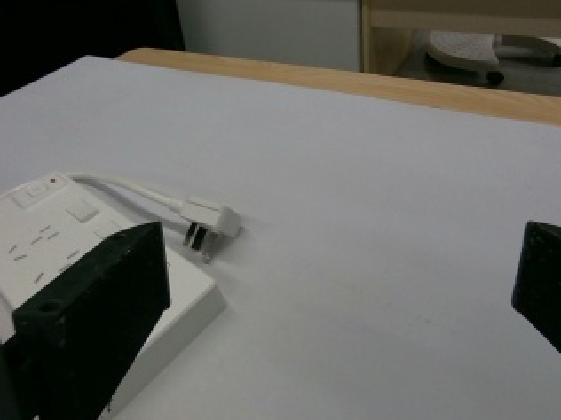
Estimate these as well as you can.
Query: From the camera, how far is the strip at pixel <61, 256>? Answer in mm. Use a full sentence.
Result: Measured from the camera, the strip at pixel <61, 256> is 262 mm away.
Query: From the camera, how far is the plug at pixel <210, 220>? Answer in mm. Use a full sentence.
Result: Measured from the camera, the plug at pixel <210, 220> is 257 mm away.
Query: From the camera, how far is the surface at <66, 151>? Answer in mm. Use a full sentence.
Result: Measured from the camera, the surface at <66, 151> is 419 mm away.
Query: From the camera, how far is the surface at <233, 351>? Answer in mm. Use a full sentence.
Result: Measured from the camera, the surface at <233, 351> is 218 mm away.
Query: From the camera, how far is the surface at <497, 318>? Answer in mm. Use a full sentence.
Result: Measured from the camera, the surface at <497, 318> is 206 mm away.
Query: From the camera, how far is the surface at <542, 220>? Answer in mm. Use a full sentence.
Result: Measured from the camera, the surface at <542, 220> is 251 mm away.
